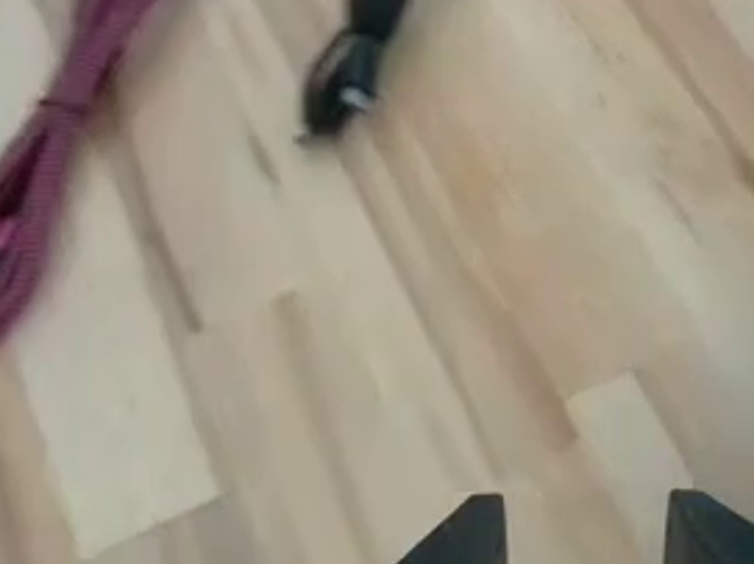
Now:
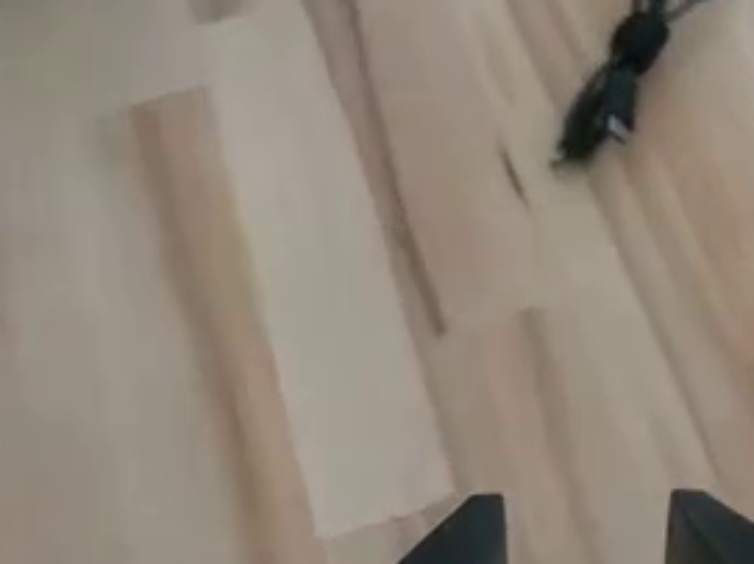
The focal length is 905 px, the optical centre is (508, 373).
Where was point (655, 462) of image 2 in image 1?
[418, 430]
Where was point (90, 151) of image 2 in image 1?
out of view
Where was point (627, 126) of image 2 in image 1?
[369, 95]
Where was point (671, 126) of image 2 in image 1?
[418, 90]
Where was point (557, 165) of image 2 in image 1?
[306, 143]
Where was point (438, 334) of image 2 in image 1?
[193, 332]
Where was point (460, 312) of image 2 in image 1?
[215, 306]
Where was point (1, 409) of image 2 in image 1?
out of view
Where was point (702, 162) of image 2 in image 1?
[454, 125]
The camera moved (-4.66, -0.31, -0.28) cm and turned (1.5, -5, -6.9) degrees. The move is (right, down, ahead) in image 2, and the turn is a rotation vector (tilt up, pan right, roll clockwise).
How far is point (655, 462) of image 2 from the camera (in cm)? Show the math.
In image 1: (418, 430)
Lens distortion: small
Without the rotation = (418, 430) rotated by (-1.5, 5, 6.9) degrees = (489, 447)
Disparity in x = 489 − 655 = -166 px
Pixels from centre = 489 − 508 = -19 px
Depth = (focal length × move right − pixels from centre × move ahead) / disparity = (905 × (-4.66) − (-19) × (-0.28)) / (-166) = (-4217.3 − 5.32) / (-166) = -4222.62 / (-166) = 25.4 cm
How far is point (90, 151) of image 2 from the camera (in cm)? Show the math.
In image 1: out of view, so can't triangulate
Depth by eye ≈ 31.4 cm
